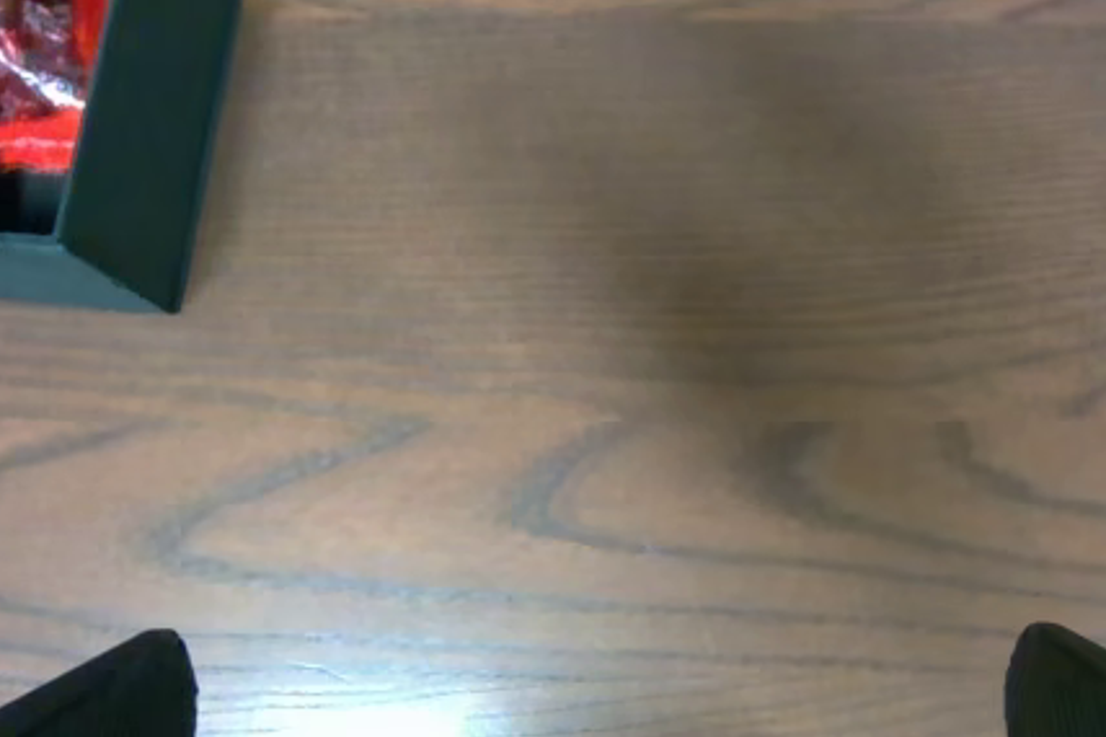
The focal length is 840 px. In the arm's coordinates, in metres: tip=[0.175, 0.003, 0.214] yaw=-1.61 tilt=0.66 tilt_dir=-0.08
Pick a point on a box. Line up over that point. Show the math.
Box: pixel (109, 262)
Going straight down, the gripper lands at: (570, 617)
Offset right in the picture ≈ -0.158 m
Offset up in the picture ≈ 0.117 m
Picture right, in the arm's axes = (cos(yaw), sin(yaw)) = (cos(-1.61), sin(-1.61)) = (-0.039, -0.999)
Picture up, in the arm's axes = (-sin(yaw), cos(yaw)) = (0.999, -0.039)
Move = offset right · picture right + offset up · picture up = -0.158 · (-0.039, -0.999) + 0.117 · (0.999, -0.039) = (0.123, 0.153) m
Target = tip + move = (0.175, 0.003) + (0.123, 0.153) = (0.298, 0.156) m
Distance to move = √(0.123² + 0.153²) = 0.196 m
Lined up before moving (within 0.02 m)? 0.196 ≥ 0.02, so no
